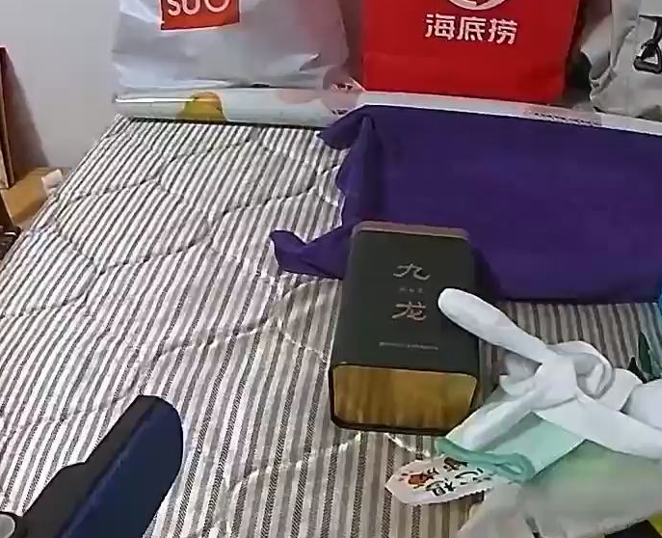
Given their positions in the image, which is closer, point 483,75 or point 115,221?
point 115,221

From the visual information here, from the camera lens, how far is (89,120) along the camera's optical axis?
0.834 metres

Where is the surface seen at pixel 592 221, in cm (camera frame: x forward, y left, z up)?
(47.5, -22.4, 4.0)

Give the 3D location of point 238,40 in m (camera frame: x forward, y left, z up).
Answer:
(0.549, 0.097, 0.221)

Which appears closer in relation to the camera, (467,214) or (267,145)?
(467,214)

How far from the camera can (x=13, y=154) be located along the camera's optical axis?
86.0cm

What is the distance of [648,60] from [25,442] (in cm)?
67.0

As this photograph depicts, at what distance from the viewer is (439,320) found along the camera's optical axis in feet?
1.059

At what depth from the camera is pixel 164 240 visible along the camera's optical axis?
0.474m

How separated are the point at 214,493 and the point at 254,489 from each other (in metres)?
0.023

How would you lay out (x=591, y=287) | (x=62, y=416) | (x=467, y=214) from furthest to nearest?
(x=467, y=214) → (x=591, y=287) → (x=62, y=416)

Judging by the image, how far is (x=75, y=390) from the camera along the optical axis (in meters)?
0.364

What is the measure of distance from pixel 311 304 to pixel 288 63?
0.282 m

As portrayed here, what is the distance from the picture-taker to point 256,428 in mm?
346

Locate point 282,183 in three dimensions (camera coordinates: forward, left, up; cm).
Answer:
(53.1, 4.4, 7.6)

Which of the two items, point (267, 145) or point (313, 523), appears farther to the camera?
point (267, 145)

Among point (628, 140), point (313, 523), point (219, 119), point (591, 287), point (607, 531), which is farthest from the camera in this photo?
point (219, 119)

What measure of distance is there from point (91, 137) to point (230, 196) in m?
0.461

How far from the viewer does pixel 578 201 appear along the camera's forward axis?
19.66 inches

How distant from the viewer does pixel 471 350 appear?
308mm

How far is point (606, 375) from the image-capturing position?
0.302 metres

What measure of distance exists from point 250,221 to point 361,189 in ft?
0.324

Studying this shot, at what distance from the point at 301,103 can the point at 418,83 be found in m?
0.143
